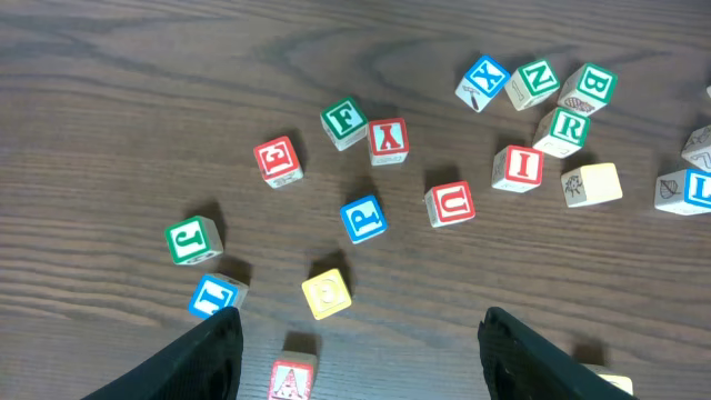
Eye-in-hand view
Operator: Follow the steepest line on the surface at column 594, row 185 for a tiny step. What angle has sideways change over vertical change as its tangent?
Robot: 88°
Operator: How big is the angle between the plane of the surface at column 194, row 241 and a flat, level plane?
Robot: 1°
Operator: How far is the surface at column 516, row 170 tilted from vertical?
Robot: 89°
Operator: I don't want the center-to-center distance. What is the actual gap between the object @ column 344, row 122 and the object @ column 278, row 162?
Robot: 0.031 m
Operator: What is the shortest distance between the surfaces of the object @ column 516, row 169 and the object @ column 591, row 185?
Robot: 0.027 m
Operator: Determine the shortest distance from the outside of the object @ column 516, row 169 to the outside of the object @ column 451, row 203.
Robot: 0.029 m
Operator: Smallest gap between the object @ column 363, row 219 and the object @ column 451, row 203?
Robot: 0.039 m
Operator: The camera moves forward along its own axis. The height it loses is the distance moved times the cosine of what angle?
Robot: 10°
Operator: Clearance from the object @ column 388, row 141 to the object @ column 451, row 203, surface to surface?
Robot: 0.034 m
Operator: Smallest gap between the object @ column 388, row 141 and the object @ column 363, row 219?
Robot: 0.033 m
